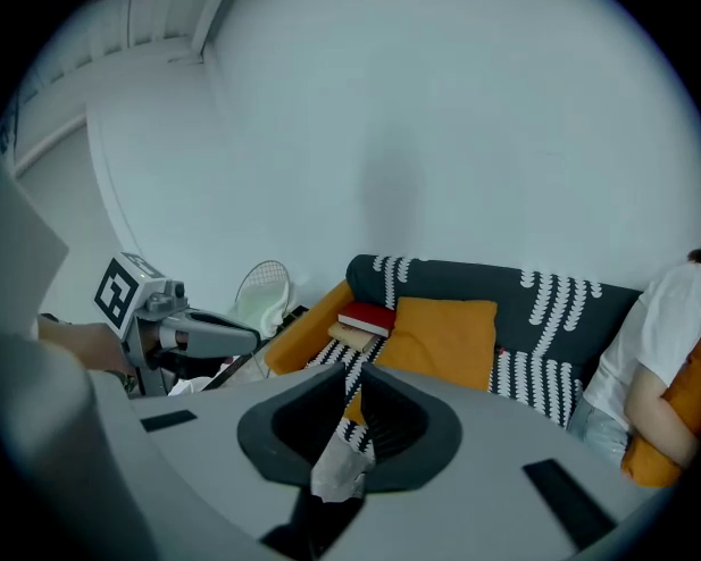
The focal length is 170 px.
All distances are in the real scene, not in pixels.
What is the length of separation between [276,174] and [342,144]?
55.2cm

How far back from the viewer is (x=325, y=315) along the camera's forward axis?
81.7cm

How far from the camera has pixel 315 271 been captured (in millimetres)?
1196

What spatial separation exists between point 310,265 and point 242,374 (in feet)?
3.782

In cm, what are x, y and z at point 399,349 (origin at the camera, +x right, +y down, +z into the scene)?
(16.0, 22.6, 53.2)

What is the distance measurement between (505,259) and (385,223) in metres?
0.471

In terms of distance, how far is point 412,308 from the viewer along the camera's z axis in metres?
0.626

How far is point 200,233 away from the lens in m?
0.983

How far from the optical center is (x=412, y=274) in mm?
693

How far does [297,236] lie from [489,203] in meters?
1.051

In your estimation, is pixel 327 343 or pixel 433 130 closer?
pixel 433 130

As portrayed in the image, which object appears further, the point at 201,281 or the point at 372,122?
the point at 201,281

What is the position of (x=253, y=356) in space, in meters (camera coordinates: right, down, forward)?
(-0.878, 0.693, 1.373)

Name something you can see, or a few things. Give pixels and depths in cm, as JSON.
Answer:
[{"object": "pillow", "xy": [443, 341], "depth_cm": 47.2}]

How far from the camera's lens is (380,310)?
2.656 ft

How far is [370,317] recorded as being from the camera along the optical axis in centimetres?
77.3

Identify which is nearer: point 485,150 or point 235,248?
point 485,150

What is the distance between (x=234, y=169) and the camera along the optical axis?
1.130 m
